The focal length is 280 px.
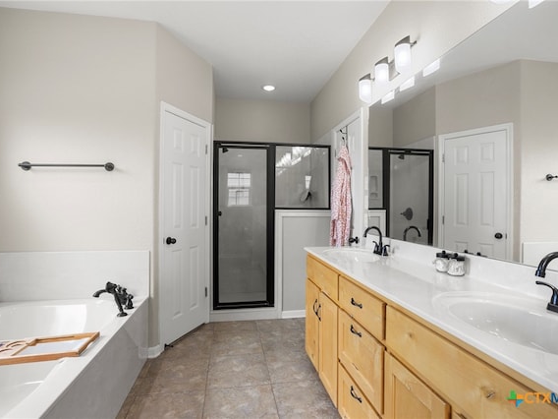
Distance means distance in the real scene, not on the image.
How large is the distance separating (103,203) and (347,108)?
2324 millimetres

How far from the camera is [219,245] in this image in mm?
3126

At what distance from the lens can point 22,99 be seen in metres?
2.15

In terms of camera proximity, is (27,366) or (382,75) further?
(382,75)

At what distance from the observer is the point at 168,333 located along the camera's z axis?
2447 millimetres

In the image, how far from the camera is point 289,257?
3160mm

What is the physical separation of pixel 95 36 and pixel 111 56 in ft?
0.63

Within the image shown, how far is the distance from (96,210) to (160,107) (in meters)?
1.00

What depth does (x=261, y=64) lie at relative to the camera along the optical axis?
2.99m

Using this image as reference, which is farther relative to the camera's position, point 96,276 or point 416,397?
point 96,276

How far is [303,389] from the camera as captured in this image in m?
1.90

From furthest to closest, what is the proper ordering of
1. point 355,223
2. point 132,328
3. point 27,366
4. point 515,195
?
1. point 355,223
2. point 132,328
3. point 27,366
4. point 515,195

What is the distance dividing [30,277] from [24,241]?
0.29 metres

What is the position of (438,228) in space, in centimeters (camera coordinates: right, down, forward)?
(89, 11, 157)

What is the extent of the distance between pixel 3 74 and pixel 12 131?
0.44 meters

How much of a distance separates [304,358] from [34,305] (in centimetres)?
210

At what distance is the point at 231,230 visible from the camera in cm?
317

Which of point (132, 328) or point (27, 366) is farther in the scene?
point (132, 328)

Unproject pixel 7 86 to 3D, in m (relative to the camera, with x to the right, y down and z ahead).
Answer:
(-2.11, -0.96, 2.14)

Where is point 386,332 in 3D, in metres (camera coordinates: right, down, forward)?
(0.43, 0.49, 1.12)

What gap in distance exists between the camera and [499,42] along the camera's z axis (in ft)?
3.98

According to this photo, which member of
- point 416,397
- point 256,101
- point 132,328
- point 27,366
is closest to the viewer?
point 416,397

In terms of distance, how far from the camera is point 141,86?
2.28 meters
